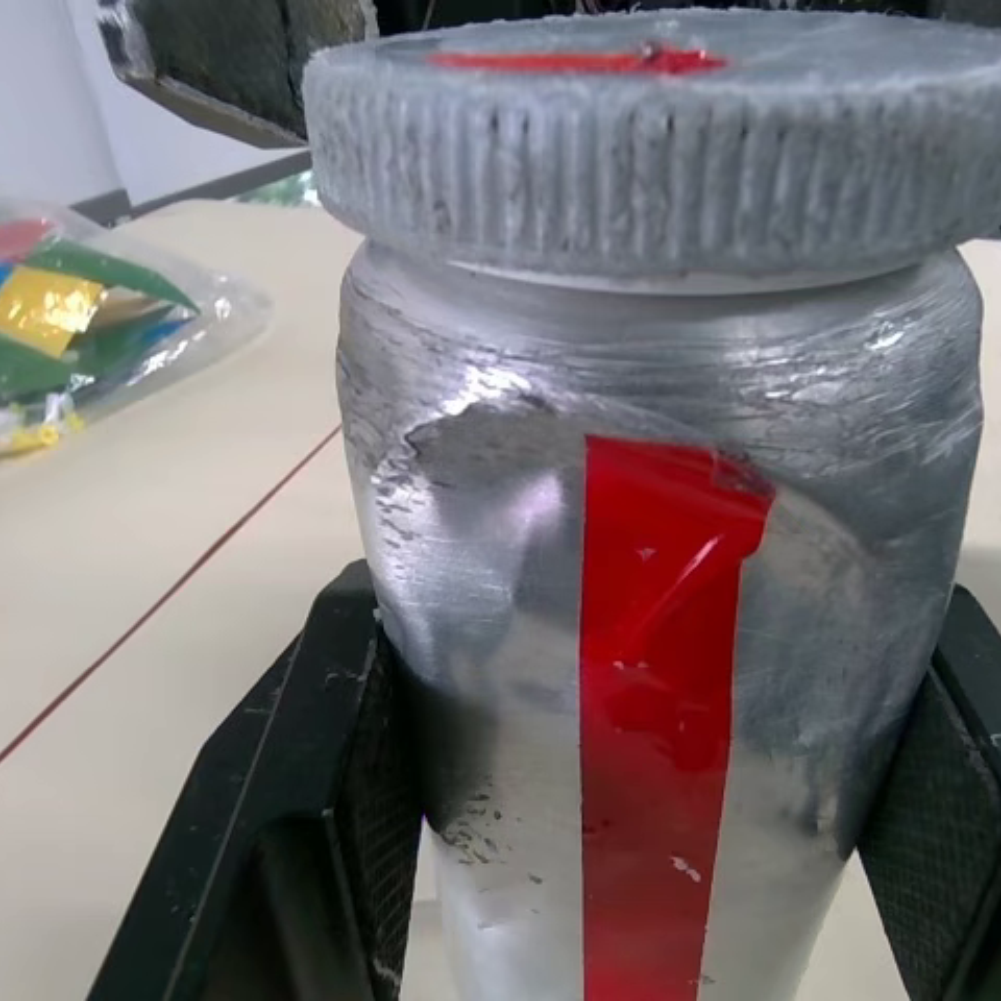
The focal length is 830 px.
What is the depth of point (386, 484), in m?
0.062
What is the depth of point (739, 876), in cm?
6.9
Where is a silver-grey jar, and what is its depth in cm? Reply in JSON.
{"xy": [647, 628], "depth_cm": 5.8}
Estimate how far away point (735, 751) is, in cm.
6.1
